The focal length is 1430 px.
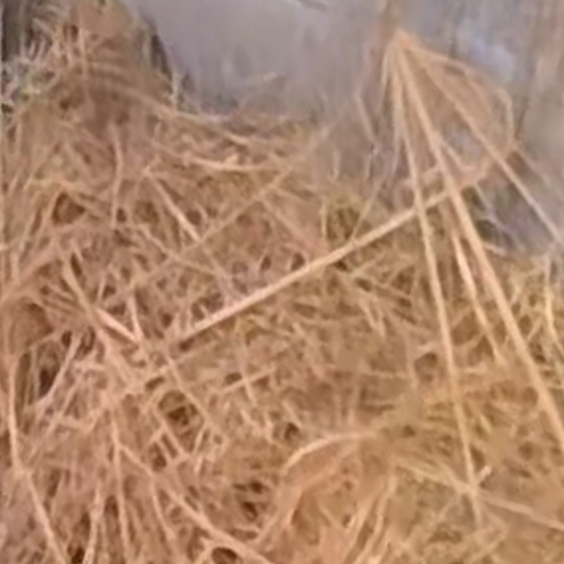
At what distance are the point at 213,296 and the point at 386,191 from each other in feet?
0.503

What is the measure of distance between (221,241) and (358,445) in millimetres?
204

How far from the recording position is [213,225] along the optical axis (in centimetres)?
111.8

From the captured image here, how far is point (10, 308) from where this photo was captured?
1080 millimetres

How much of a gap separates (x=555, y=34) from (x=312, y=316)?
0.898 feet

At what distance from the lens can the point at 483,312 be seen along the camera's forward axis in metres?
1.098

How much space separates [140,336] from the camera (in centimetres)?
106.5

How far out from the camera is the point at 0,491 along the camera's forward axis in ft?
3.362

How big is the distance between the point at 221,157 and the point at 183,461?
26.2 centimetres

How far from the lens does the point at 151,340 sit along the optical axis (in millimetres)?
1067

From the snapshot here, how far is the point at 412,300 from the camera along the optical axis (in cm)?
109.7

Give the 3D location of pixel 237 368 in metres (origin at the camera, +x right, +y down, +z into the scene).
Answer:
(-0.033, 0.064, 1.062)

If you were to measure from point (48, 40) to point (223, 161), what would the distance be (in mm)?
298

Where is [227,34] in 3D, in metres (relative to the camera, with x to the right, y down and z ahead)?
(-0.051, -0.227, 1.314)

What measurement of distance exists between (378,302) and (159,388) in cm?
18.3

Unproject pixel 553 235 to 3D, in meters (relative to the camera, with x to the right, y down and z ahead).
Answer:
(0.204, -0.035, 1.096)

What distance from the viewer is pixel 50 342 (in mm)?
1061

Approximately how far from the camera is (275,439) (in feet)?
3.374
